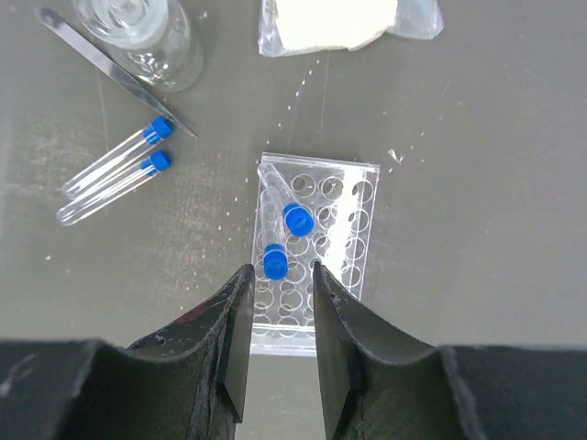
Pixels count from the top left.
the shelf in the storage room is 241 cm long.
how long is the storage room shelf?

241 cm

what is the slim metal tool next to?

it's next to the clear glass container.

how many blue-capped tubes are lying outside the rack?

there are two of them.

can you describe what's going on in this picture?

a black gripper is reaching over a grey surface with a clear rack that has blue-capped tubes in it. more capped tubes lie off to the left, near a pointed metal tool and a clear glass container. there's also something white in a clear plastic bag at the top.

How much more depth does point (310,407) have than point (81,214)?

about 4.3 cm

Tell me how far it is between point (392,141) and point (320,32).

about 8.9 cm

